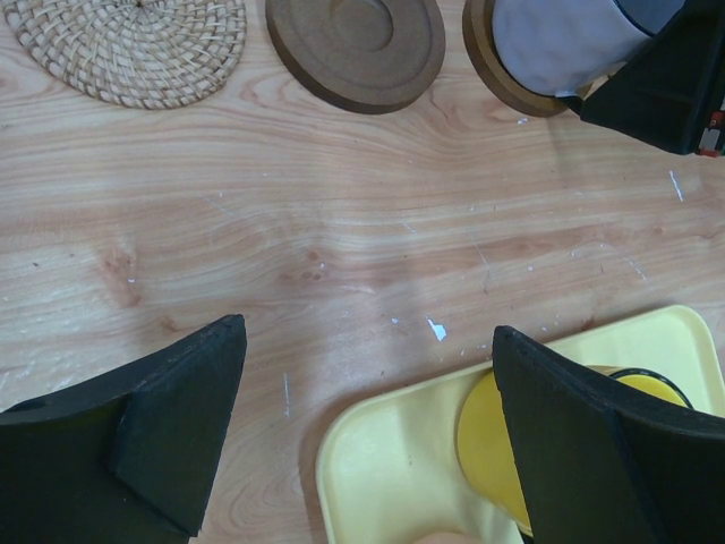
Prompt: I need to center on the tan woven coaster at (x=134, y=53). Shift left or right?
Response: left

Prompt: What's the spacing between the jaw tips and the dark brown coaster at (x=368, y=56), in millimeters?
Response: 181 millimeters

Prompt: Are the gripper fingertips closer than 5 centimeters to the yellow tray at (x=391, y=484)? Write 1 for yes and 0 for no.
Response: 0

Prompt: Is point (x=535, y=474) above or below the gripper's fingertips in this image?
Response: below

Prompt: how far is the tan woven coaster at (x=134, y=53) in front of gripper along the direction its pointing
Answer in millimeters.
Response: 135 millimeters

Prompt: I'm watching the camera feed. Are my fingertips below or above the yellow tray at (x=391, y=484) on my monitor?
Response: above

